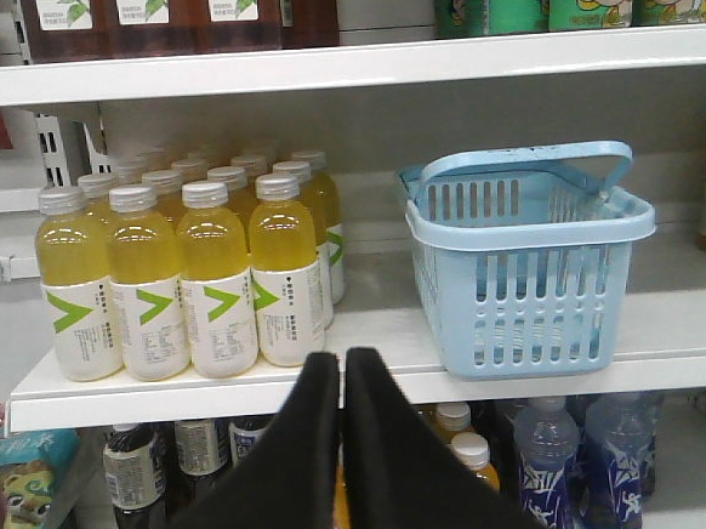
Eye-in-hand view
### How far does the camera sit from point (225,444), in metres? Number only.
0.761

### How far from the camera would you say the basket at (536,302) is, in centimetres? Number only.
51.2

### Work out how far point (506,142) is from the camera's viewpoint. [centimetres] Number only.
85.1

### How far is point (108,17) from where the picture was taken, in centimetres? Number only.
49.1

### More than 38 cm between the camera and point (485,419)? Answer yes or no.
yes

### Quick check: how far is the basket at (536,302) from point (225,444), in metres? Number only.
0.445

